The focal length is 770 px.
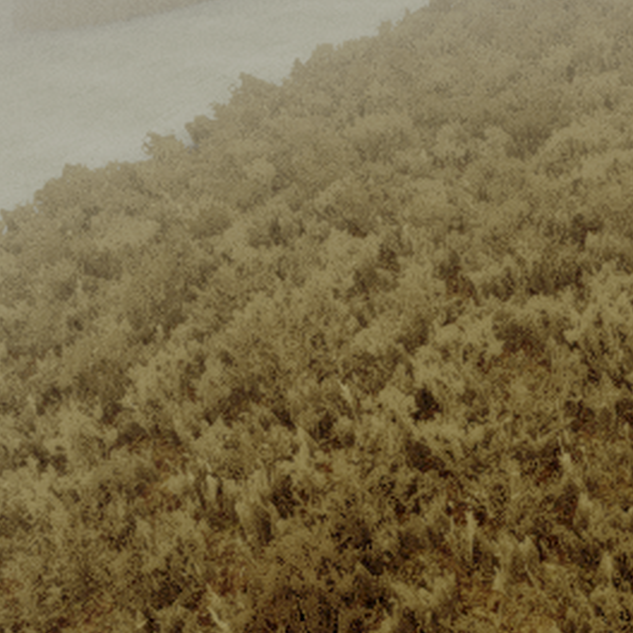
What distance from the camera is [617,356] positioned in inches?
212

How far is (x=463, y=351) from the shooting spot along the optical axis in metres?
6.31

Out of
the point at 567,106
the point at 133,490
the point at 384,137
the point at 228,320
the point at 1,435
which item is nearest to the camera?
the point at 133,490

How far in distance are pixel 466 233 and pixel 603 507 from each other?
3357 millimetres

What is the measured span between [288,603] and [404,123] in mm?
7243

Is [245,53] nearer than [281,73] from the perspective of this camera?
No

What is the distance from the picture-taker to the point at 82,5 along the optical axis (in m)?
33.6

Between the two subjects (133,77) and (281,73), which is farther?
(133,77)

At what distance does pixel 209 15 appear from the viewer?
2613 cm

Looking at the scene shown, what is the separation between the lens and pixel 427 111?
10591 mm

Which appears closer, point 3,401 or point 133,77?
point 3,401

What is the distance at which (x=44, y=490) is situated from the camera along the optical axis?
6.11 metres

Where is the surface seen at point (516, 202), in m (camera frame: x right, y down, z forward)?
(2.01, -1.15, 7.45)

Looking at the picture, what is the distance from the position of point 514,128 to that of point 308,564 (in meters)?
6.34

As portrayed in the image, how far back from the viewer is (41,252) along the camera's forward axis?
10.0 m

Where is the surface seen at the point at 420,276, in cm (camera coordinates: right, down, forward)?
(98, -39, 707)

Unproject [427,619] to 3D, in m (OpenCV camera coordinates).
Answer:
(0.61, 1.51, 4.27)

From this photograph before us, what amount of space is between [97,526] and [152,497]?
2.07ft

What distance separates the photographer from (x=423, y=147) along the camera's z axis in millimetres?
9878

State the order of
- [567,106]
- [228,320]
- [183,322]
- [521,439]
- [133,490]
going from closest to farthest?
[521,439], [133,490], [228,320], [183,322], [567,106]

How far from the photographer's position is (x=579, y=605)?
4541mm

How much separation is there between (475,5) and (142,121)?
25.2ft

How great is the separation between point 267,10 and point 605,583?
23585 mm
